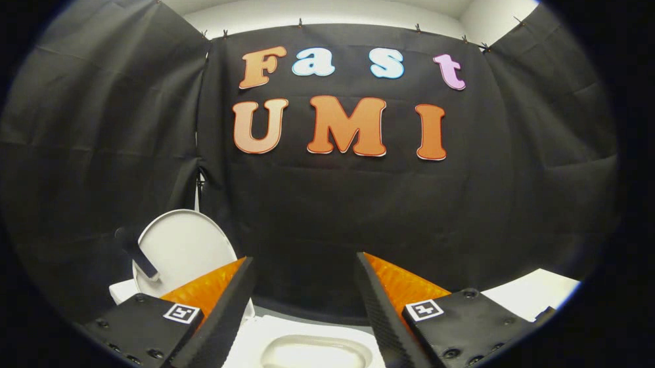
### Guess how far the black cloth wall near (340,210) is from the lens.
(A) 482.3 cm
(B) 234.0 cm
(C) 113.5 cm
(C) 113.5 cm

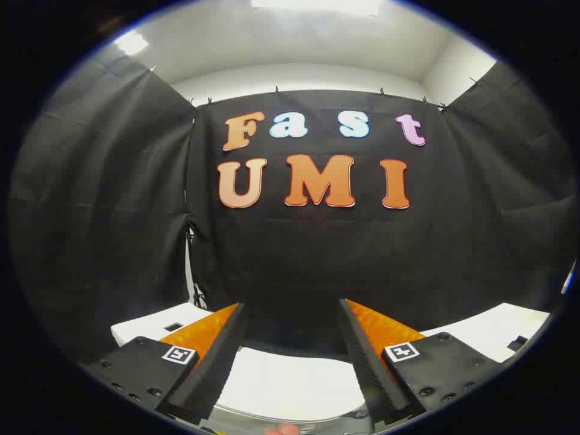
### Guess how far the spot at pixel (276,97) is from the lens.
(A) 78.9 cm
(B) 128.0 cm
(B) 128.0 cm

